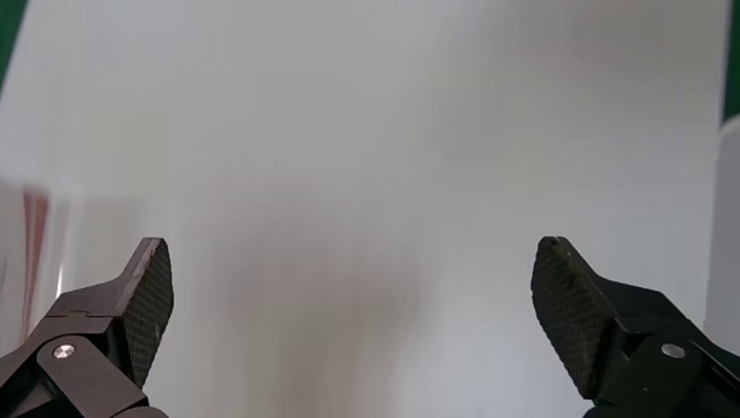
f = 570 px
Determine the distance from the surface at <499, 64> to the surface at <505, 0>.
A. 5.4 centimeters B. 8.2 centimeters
A
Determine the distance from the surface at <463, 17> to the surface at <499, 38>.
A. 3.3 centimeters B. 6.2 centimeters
A
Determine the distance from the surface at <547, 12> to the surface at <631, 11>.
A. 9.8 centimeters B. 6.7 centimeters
B
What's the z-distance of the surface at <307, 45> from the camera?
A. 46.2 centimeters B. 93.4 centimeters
A
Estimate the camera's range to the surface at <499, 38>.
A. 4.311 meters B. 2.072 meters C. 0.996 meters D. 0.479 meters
D
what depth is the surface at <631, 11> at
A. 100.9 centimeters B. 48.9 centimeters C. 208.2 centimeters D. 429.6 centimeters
B
